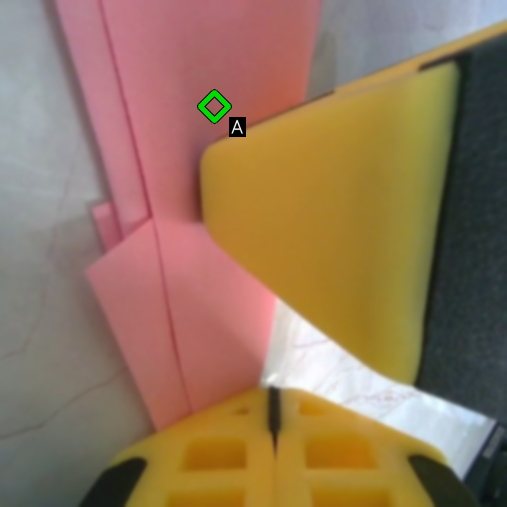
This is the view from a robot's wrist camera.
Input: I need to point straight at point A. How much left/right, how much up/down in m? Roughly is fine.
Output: Left 0.01 m, up 0.06 m.
